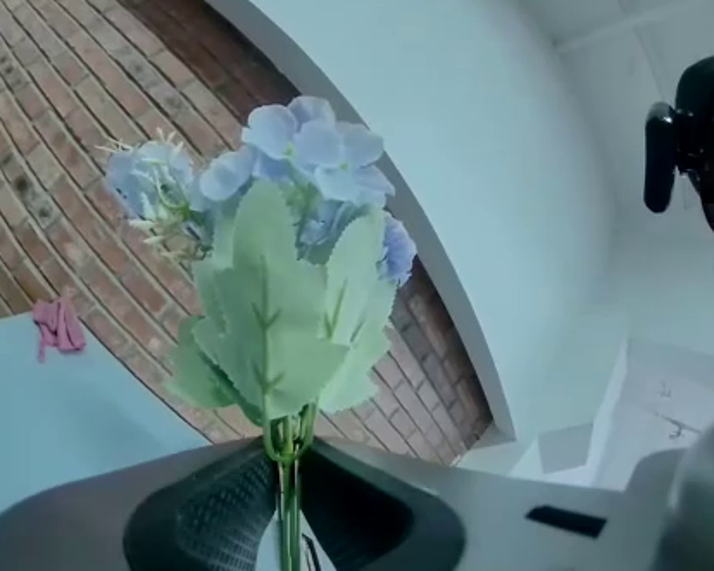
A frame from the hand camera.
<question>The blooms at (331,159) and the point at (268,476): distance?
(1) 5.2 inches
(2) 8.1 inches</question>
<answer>1</answer>
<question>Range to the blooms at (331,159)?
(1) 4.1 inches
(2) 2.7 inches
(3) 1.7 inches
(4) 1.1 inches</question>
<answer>1</answer>
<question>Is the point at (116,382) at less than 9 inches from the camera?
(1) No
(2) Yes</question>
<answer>1</answer>
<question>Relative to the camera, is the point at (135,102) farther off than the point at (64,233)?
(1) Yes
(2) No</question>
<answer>1</answer>
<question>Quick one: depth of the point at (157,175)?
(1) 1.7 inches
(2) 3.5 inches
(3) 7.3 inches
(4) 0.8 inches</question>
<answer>2</answer>
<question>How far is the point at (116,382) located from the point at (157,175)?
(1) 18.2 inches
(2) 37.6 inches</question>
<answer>1</answer>
